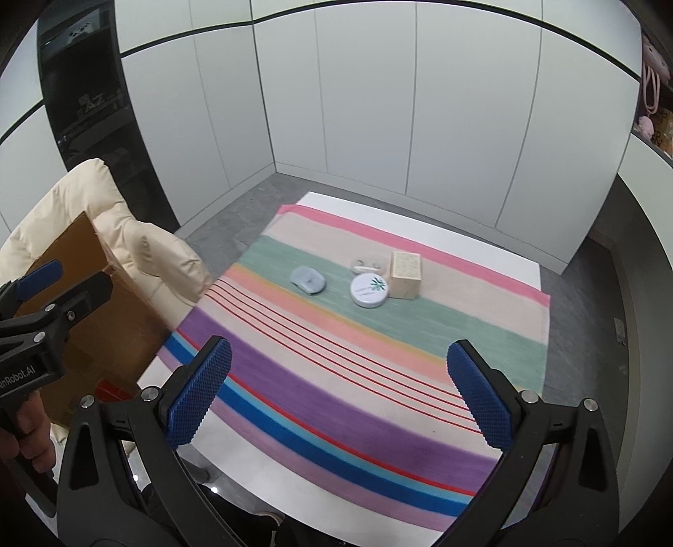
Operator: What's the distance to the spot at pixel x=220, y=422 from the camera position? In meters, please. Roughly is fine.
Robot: 0.26 m
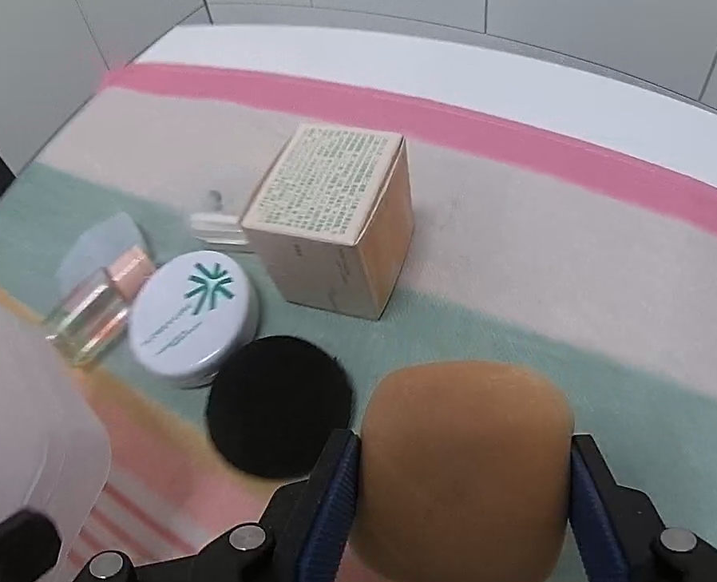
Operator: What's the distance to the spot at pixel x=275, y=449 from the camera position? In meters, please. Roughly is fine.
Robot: 0.16 m
